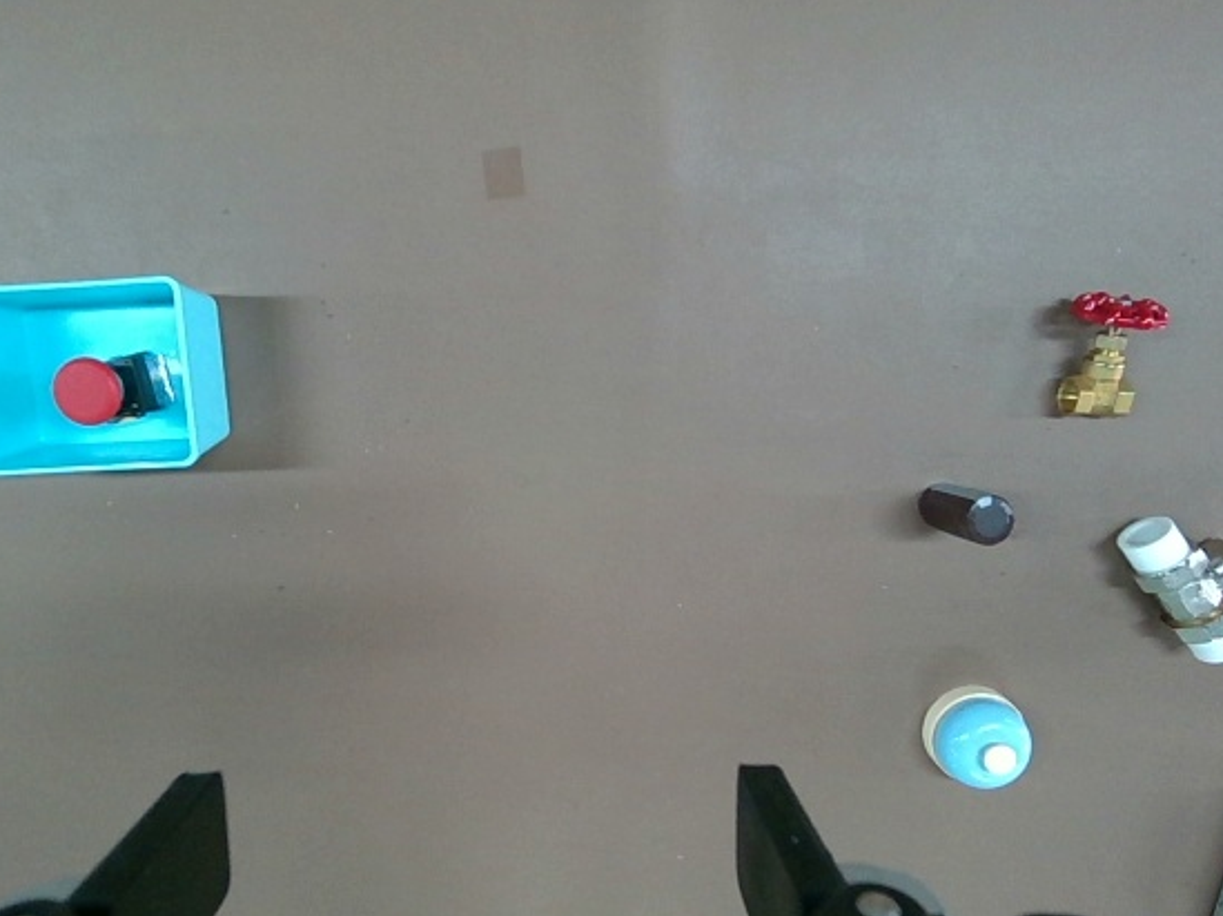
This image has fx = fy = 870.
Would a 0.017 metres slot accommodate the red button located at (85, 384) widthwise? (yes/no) no
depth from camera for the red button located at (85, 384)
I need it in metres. 0.482 metres
